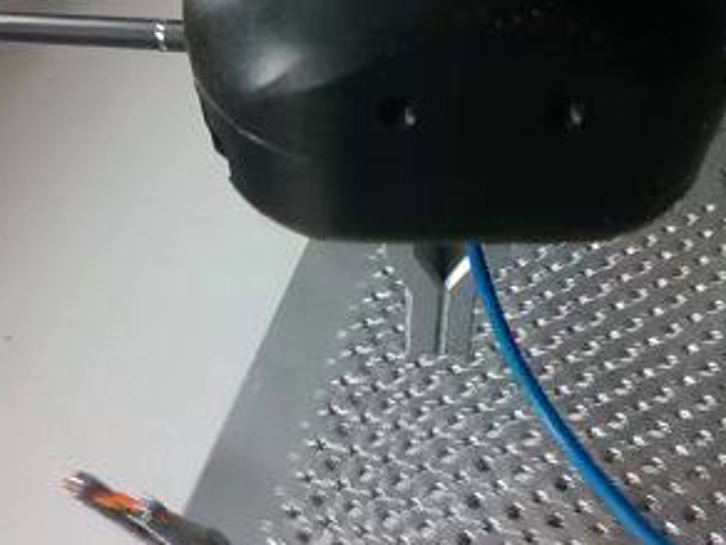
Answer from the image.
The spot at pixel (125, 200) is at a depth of 1587 mm.
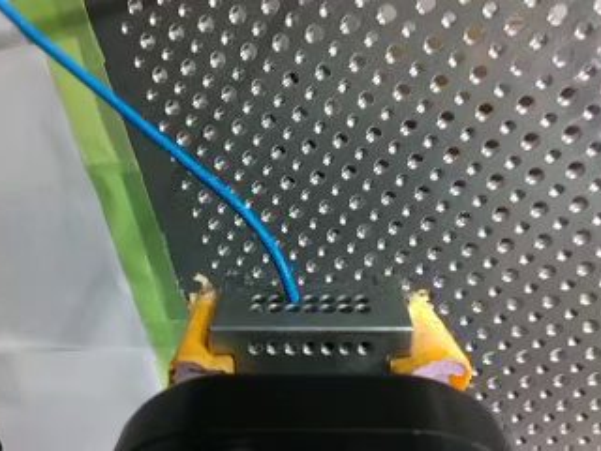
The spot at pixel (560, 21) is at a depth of 276 mm.
